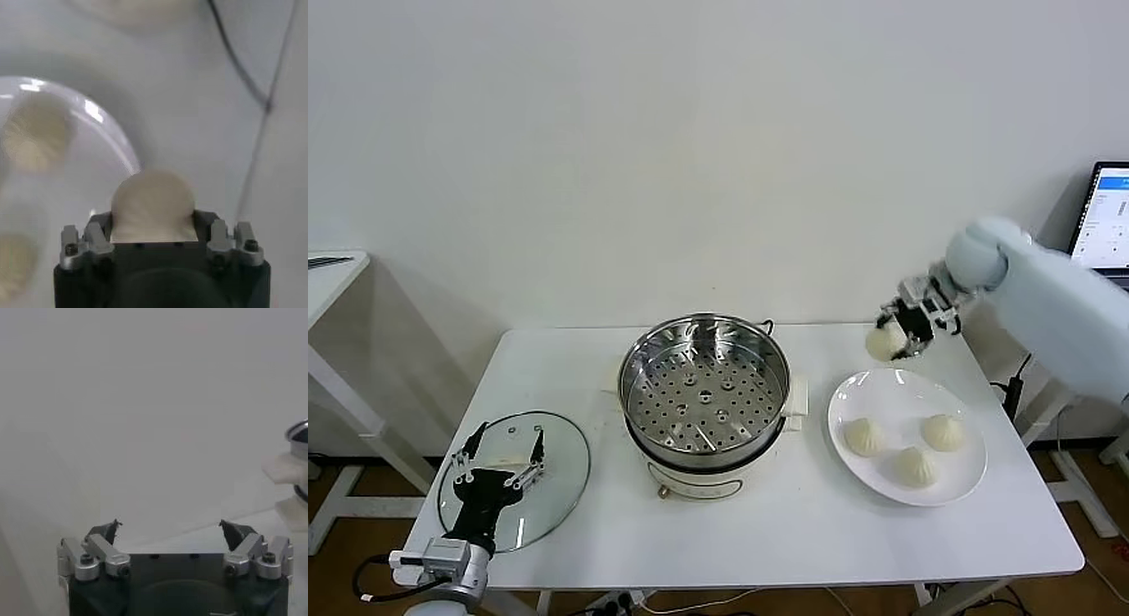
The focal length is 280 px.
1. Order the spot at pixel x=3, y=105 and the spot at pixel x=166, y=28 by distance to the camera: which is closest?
The spot at pixel x=3, y=105.
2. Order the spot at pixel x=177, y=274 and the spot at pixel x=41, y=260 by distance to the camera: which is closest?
The spot at pixel x=177, y=274.
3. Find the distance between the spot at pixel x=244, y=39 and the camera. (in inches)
Around 20.0 inches.
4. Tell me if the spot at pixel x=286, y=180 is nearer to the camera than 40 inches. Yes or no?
Yes.
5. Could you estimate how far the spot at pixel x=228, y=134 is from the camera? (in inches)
Around 19.9 inches.
